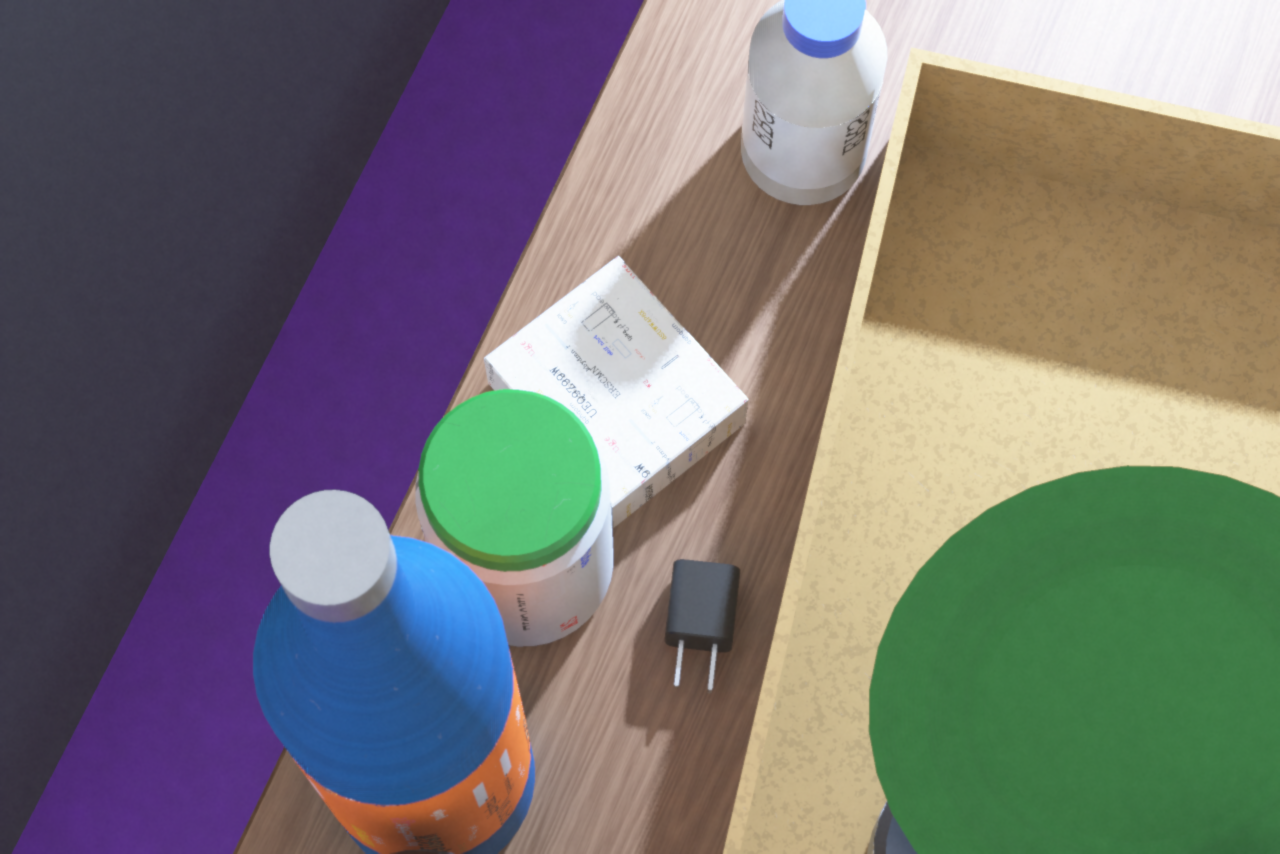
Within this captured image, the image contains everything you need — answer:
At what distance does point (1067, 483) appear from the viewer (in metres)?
0.740

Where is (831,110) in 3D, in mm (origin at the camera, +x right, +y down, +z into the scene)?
(72, -119, 854)

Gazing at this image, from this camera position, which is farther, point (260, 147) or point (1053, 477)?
point (260, 147)

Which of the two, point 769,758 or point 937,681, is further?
point 769,758

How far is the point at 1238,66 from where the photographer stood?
3.121ft

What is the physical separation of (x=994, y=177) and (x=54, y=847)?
3.153 feet

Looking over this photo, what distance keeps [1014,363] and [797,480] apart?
100 millimetres

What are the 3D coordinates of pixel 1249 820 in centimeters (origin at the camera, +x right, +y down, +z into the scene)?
(21.0, 13.5, 77.8)

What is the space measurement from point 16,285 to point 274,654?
2.152ft

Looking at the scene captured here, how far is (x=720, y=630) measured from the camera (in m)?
0.847

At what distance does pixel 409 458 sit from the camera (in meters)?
1.699

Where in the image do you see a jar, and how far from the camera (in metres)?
[521,509], 0.768 metres

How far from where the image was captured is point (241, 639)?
1.652 metres

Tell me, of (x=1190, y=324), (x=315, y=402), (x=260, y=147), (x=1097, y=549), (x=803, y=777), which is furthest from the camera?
(x=315, y=402)

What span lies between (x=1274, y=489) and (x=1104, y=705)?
159mm

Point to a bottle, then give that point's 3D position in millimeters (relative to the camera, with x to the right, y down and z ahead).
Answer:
(392, 683), at (-69, 71, 630)

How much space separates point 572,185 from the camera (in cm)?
93.3

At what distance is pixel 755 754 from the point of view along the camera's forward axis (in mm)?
778

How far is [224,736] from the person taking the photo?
5.341 feet
